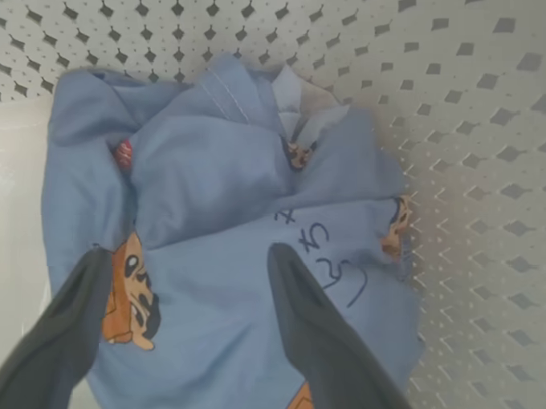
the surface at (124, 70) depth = 15.3 cm
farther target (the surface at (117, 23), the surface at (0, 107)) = the surface at (0, 107)
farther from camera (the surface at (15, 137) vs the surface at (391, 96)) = the surface at (15, 137)
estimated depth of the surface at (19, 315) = 18.8 cm
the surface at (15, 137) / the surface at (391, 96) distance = 17.1 cm
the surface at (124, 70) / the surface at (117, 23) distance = 3.0 cm
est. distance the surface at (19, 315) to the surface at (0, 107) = 10.8 cm
